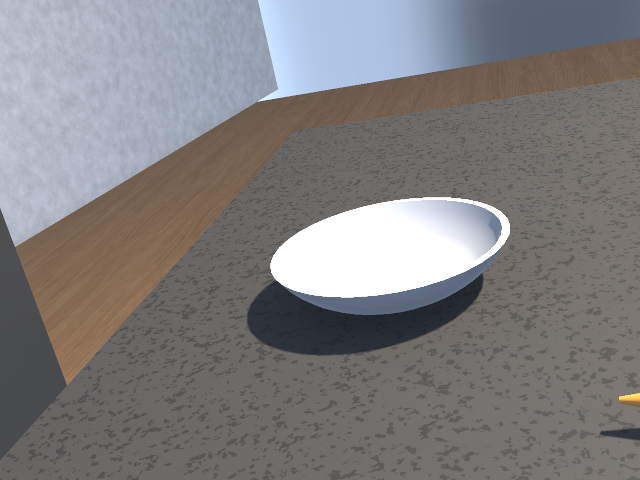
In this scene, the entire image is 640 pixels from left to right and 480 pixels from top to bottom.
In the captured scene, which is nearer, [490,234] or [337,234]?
[490,234]

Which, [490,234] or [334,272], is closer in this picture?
[490,234]

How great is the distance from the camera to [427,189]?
41.5 centimetres

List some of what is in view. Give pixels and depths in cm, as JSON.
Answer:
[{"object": "bowl", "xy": [391, 254], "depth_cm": 33.3}]

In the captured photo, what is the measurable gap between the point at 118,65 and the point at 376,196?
3.661 m

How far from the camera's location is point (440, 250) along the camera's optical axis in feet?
1.067

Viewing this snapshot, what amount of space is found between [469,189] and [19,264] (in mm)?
489

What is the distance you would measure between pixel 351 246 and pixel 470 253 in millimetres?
54

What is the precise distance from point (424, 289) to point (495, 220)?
0.059 m

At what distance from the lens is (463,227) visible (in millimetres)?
325

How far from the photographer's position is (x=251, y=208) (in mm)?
448

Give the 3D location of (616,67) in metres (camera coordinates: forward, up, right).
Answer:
(3.910, 0.864, 1.485)

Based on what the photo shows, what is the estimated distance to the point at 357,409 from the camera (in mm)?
238

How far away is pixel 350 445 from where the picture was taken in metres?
0.222

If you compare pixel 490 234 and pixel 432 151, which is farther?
pixel 432 151

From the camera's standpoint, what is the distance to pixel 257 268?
361mm

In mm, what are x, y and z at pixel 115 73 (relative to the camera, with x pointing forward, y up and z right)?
(3814, 813, -999)

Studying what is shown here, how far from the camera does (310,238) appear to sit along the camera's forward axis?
33.5 centimetres
